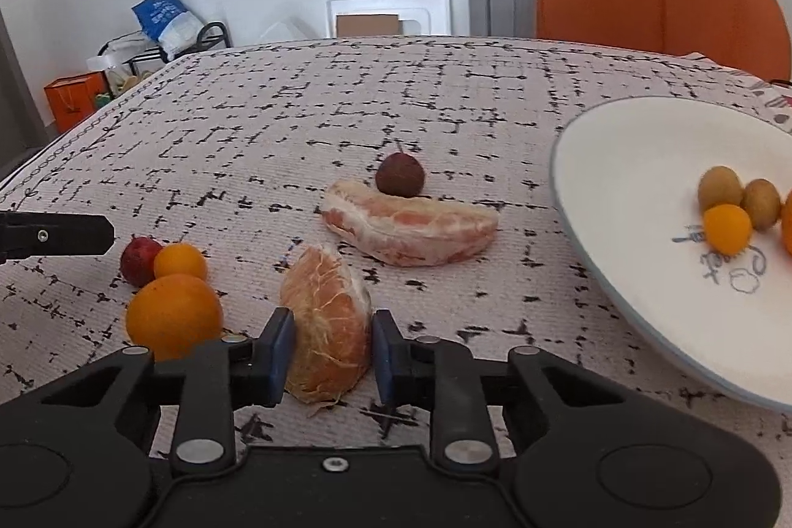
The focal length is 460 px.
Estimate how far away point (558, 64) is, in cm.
35.2
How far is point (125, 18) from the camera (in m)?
1.924
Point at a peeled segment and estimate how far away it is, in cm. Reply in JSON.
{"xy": [327, 327], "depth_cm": 13.1}
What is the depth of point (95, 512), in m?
0.040
